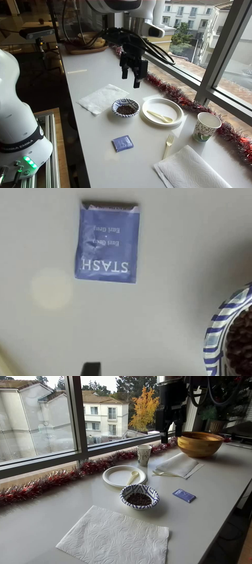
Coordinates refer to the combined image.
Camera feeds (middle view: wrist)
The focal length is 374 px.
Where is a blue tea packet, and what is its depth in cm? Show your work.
Pixel: (108, 242)
Edge pixels: (105, 281), (110, 202)
Span in pixels = √((110 - 105)² + (281 - 202)²) = 79 px
Physical span ≈ 8.0 cm
Distance = focal length × physical span / span in pixels = 374 × 8.0 / 79 = 37.9 cm
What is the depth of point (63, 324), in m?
0.413
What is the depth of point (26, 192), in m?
0.386
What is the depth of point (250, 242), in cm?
37.5
